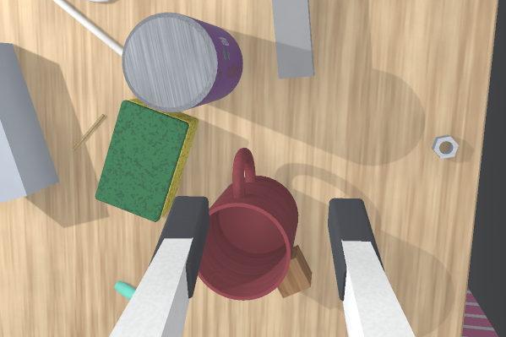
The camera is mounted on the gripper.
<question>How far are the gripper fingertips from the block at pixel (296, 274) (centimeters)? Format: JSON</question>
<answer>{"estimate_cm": 32.1}</answer>
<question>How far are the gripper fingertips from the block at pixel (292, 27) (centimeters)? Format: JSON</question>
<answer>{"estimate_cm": 28.6}</answer>
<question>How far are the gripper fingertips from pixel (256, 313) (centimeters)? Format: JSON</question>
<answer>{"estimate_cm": 38.4}</answer>
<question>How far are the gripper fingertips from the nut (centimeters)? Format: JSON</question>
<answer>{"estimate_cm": 33.4}</answer>
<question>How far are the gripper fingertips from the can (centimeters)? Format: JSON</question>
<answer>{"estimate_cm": 22.7}</answer>
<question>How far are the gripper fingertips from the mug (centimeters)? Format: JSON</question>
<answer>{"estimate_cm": 34.0}</answer>
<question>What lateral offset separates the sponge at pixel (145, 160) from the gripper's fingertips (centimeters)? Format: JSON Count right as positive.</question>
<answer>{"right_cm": -12.1}</answer>
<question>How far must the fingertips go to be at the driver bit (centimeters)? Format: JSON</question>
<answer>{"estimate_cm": 38.6}</answer>
